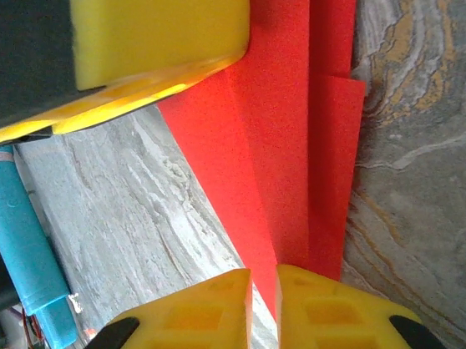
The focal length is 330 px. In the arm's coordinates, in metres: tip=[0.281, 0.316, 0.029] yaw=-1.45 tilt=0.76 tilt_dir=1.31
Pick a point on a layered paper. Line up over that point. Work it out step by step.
Layered paper: pixel (285, 125)
Where the gripper would land: (280, 271)
Offset right in the image ≈ 0.008 m
Offset up in the image ≈ 0.044 m
Image right, in the arm's axes = (cos(yaw), sin(yaw)) = (cos(-1.45), sin(-1.45)) = (0.121, -0.993)
Image up, in the arm's axes = (-sin(yaw), cos(yaw)) = (0.993, 0.121)
Move = offset right × image right + offset up × image up = 0.008 × (0.121, -0.993) + 0.044 × (0.993, 0.121) = (0.045, -0.003) m
New position = tip + move = (0.281, 0.316) + (0.045, -0.003) = (0.326, 0.313) m
Length of the move = √(0.045² + (-0.003)²) = 0.045 m
Lined up before moving (within 0.02 m)? 0.045 ≥ 0.02, so no
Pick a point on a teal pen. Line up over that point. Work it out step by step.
Teal pen: pixel (26, 250)
Where the gripper would land: (280, 271)
Offset right in the image ≈ -0.254 m
Offset up in the image ≈ -0.068 m (as if seen from straight overhead; perspective puts the point's pixel above the landing spot)
Image right, in the arm's axes = (cos(yaw), sin(yaw)) = (cos(-1.45), sin(-1.45)) = (0.121, -0.993)
Image up, in the arm's axes = (-sin(yaw), cos(yaw)) = (0.993, 0.121)
Move = offset right × image right + offset up × image up = -0.254 × (0.121, -0.993) + (-0.068) × (0.993, 0.121) = (-0.098, 0.244) m
New position = tip + move = (0.281, 0.316) + (-0.098, 0.244) = (0.183, 0.560) m
Length of the move = √((-0.098)² + 0.244²) = 0.263 m
Lined up before moving (within 0.02 m)? 0.263 ≥ 0.02, so no
